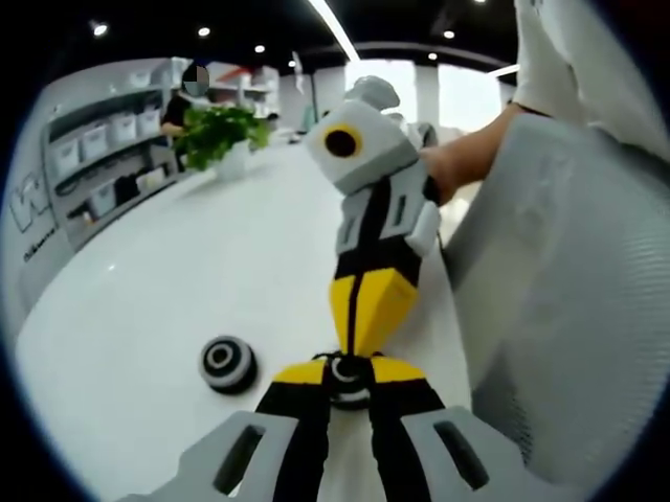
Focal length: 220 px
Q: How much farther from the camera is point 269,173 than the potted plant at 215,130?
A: Roughly 151 mm
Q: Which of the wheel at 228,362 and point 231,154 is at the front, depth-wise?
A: The wheel at 228,362
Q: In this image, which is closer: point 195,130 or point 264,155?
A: Point 195,130
